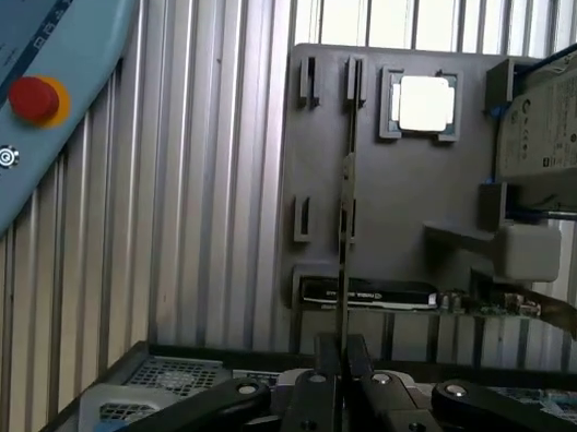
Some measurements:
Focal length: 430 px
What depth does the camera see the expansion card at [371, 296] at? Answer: ~28.2 centimetres.
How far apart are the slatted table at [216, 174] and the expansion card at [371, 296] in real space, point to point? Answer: ~16.2 centimetres.
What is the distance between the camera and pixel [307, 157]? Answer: ~35.2 centimetres.
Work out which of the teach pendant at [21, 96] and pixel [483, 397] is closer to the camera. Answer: Pixel [483, 397].
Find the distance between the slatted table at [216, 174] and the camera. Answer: ~35.7 centimetres.
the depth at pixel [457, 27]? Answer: ~35.9 centimetres.
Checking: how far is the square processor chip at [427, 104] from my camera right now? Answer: ~33.6 centimetres.
